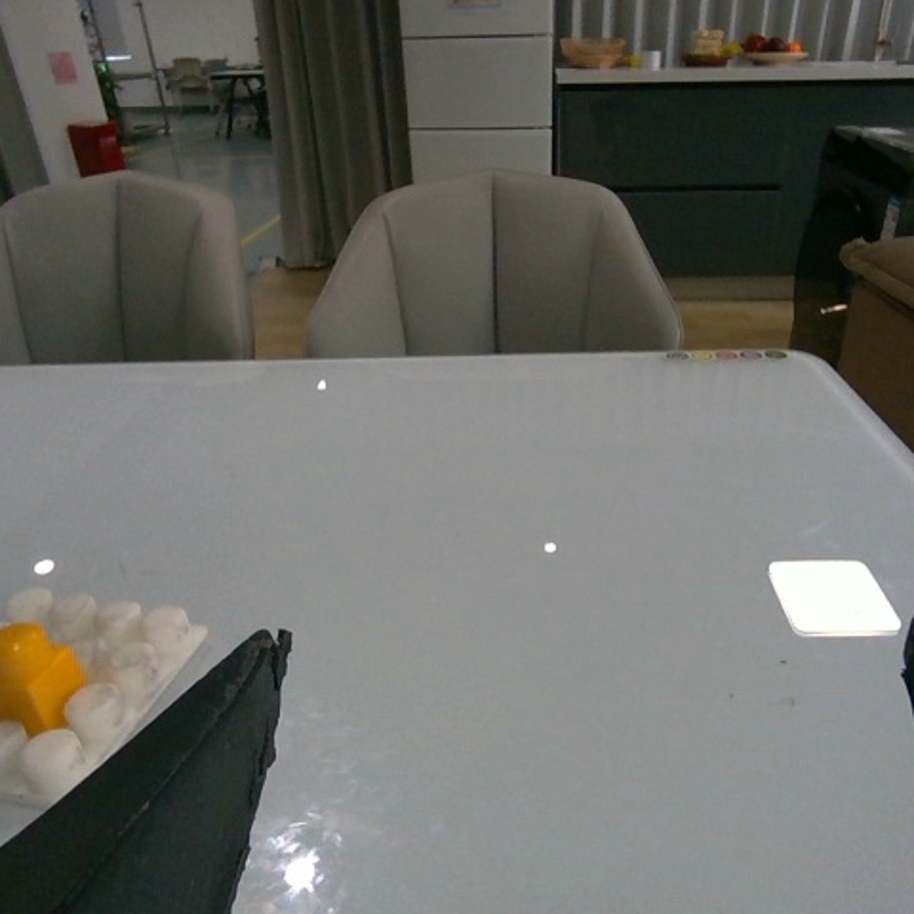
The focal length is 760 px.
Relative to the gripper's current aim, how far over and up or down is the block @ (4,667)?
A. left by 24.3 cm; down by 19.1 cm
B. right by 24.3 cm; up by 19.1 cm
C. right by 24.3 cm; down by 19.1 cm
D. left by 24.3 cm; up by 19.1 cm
A
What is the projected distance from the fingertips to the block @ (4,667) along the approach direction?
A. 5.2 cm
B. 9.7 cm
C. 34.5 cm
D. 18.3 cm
D
